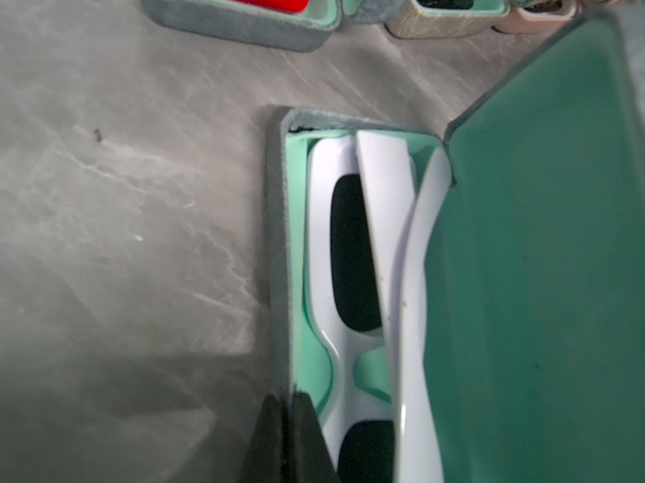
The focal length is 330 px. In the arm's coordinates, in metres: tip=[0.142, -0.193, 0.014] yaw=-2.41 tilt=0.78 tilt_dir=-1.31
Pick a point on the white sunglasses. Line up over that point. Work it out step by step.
White sunglasses: pixel (320, 242)
Where the gripper would land: (285, 398)
Offset right in the picture ~ 0.004 m
Offset up in the picture ~ 0.043 m
Picture right, in the arm's axes = (cos(yaw), sin(yaw)) = (cos(-2.41), sin(-2.41)) = (-0.744, -0.668)
Picture up, in the arm's axes = (-sin(yaw), cos(yaw)) = (0.668, -0.744)
Move = offset right * picture right + offset up * picture up = 0.004 * (-0.744, -0.668) + 0.043 * (0.668, -0.744) = (0.026, -0.035) m
Goal = tip + move = (0.142, -0.193) + (0.026, -0.035) = (0.168, -0.228) m
Distance to move = sqrt(0.026**2 + (-0.035)**2) = 0.044 m
Lined up to begin with (within 0.02 m)? 0.044 >= 0.02, so no
